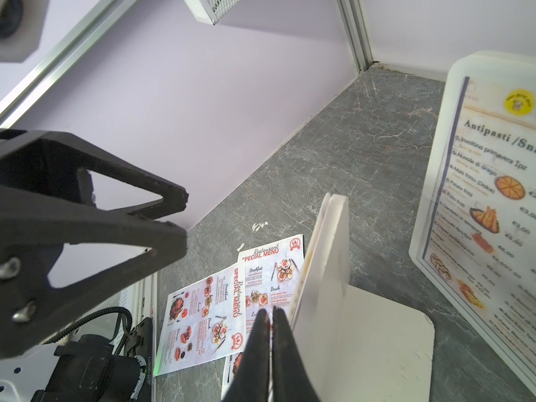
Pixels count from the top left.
left/right distance from the fingertips to the dim sum inn menu at <499, 240>
[cm] Round it. -> Approximately 16 centimeters right.
What's the approach-axis offset to the dim sum inn menu at <499, 240> from the fingertips? [cm] Round it. -> I'd say 7 centimeters.
